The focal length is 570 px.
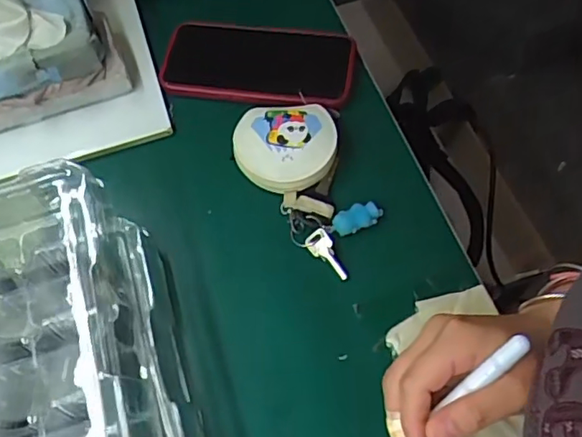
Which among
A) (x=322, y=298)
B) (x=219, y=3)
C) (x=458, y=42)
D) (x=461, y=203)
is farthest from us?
(x=458, y=42)

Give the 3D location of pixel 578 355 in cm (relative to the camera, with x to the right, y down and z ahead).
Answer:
(14.5, 6.9, 29.9)

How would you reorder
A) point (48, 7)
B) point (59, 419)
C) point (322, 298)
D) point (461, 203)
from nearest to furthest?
point (59, 419)
point (322, 298)
point (48, 7)
point (461, 203)

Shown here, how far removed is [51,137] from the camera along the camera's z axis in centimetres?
50.1

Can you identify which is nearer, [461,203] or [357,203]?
[357,203]

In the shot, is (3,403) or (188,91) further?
(188,91)

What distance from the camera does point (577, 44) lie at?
4.183ft

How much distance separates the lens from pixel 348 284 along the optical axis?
416 millimetres

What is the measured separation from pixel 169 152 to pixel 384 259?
0.198m

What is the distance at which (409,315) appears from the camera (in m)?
0.404

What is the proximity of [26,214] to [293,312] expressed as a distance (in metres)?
0.195

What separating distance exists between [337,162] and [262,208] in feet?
0.230

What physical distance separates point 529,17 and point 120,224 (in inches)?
46.17

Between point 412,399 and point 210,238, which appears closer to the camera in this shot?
point 412,399

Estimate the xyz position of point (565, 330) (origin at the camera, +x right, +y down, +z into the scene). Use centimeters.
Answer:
(14.3, 5.9, 31.0)

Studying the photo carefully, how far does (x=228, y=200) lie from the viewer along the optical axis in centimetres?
45.8

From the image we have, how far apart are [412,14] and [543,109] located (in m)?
0.361

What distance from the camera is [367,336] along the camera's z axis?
1.306 feet

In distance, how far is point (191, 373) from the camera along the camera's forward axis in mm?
388

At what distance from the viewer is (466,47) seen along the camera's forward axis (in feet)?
4.332

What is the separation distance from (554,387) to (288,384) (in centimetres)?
16.5

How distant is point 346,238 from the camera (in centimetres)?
42.8

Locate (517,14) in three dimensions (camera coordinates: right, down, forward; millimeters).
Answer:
(494, -444, 1283)
